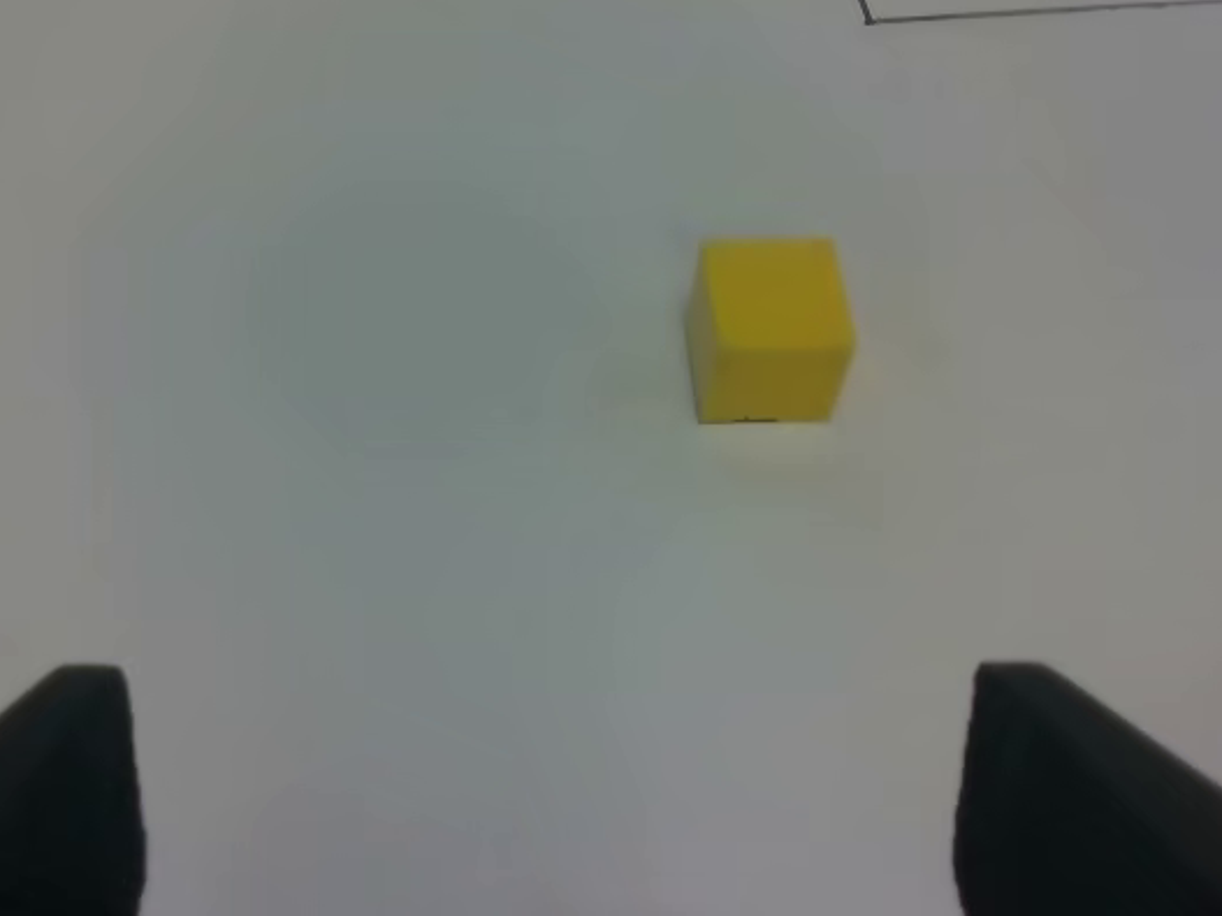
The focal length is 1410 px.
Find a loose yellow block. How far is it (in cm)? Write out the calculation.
Location: (773, 330)
Opposite edges: (768, 240), (773, 421)
Size in pixels = √((773 - 768)² + (421 - 240)²) = 181 px
True size ≈ 5.2 cm
Distance from the camera = focal length × true size / size in pixels = 1410 × 5.2 / 181 = 40.5 cm
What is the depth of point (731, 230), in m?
0.454
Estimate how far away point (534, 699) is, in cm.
36.1
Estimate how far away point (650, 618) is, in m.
0.374
